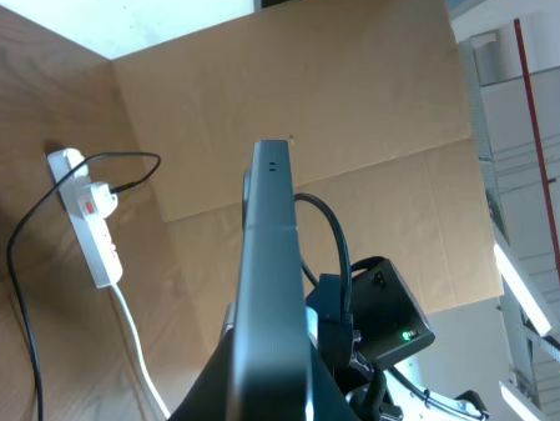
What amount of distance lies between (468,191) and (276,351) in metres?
1.055

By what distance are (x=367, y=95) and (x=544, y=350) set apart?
12.376 ft

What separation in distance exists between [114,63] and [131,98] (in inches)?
3.53

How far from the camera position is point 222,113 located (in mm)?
970

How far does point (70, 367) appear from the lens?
47.1 centimetres

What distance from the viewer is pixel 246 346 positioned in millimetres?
66

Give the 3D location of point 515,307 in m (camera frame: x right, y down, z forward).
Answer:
(2.168, 0.897, 3.810)

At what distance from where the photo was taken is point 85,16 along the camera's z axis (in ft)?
2.168

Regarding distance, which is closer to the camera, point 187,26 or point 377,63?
point 187,26

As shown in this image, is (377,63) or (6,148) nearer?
(6,148)

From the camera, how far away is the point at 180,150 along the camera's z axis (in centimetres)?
99.0

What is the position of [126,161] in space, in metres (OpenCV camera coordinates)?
(-0.335, -0.106, 0.869)

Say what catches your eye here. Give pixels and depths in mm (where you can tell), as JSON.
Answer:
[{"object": "cardboard wall", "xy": [361, 108], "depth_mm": 968}, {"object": "black cable", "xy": [10, 264]}]

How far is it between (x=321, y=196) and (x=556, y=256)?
10.765 feet

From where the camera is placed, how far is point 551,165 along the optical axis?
130.15 inches

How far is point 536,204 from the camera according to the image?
3383 millimetres

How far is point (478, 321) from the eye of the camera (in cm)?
404.0

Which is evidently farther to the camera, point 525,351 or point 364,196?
point 525,351
